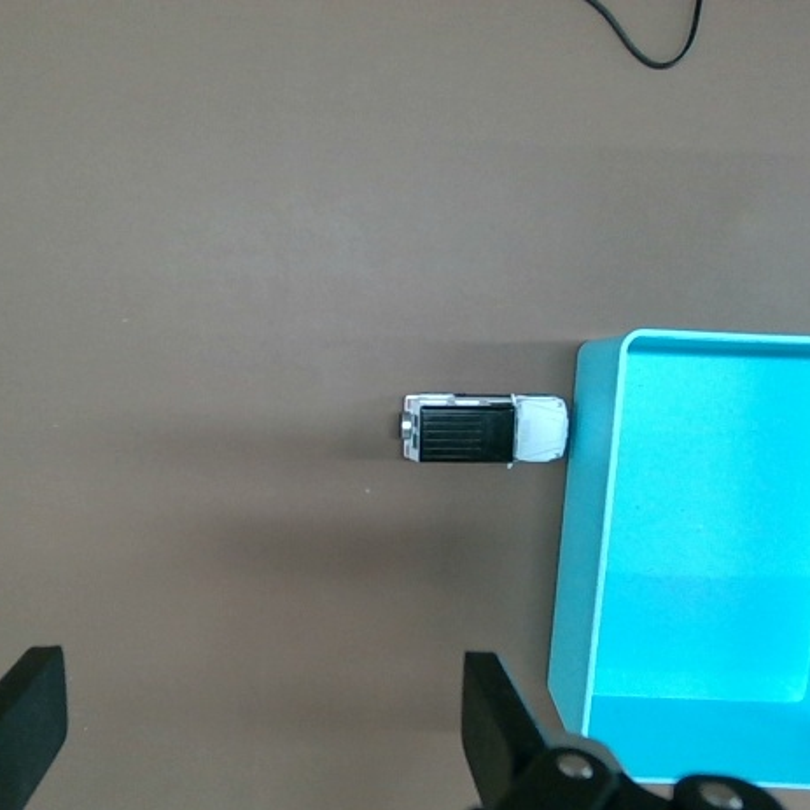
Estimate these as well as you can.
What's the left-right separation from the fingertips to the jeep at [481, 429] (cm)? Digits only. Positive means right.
+14

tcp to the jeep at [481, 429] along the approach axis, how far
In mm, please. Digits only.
339

